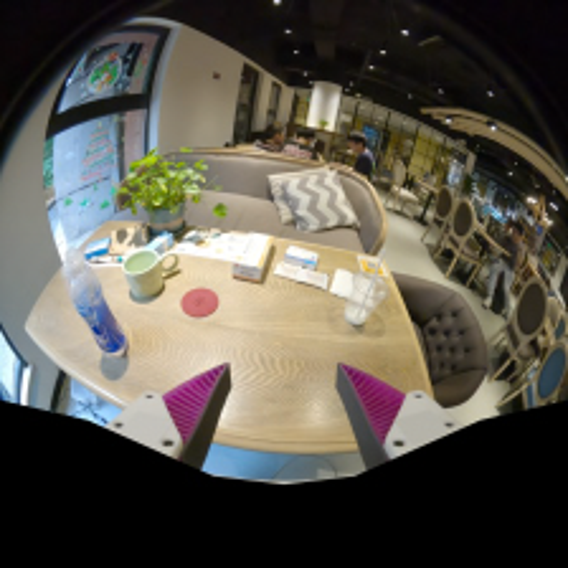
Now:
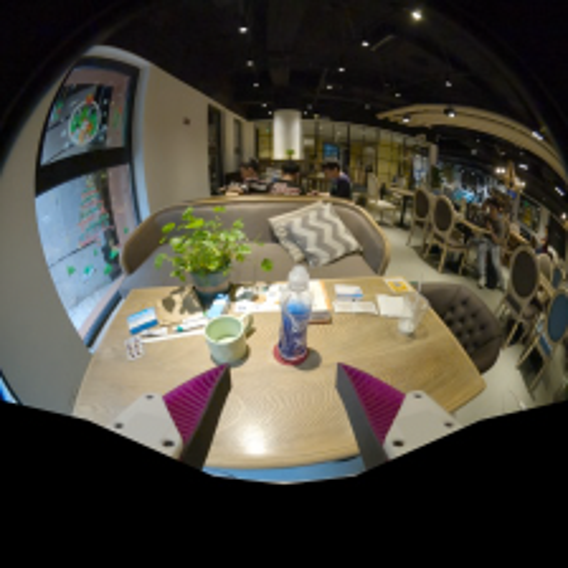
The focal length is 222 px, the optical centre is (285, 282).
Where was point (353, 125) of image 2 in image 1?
[394, 112]
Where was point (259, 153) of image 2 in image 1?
[295, 119]
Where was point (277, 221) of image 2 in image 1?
[275, 179]
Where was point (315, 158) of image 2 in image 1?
[350, 134]
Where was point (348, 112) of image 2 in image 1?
[392, 99]
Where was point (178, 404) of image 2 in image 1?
on the gripper
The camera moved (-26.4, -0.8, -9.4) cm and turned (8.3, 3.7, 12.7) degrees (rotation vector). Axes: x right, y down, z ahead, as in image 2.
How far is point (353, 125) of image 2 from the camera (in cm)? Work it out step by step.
Match in image 1: (394, 112)
Lens distortion: too large to triangulate
Estimated depth ~ 469.8 cm
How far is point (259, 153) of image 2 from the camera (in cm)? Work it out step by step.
Match in image 1: (295, 119)
Lens distortion: too large to triangulate
Estimated depth ~ 540.0 cm
